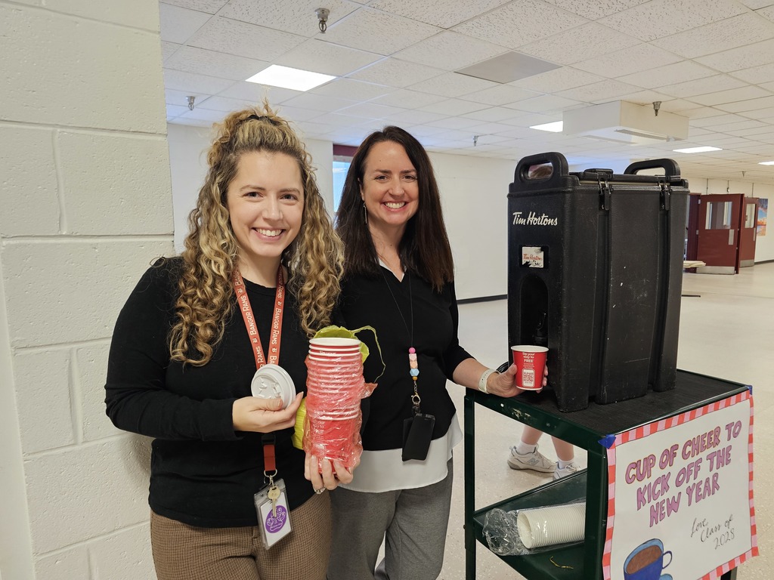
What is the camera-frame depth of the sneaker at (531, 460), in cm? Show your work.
Edges: (507, 458), (555, 465)
Actual span parallel to the image plane ~ 27.3 cm
Span in pixels = sqrt((555 - 507)**2 + (465 - 458)**2) = 49 px
Focal length ~ 510 px
Depth = focal length * actual span / span in pixels = 510 * 27.3 / 49 = 284.1 cm
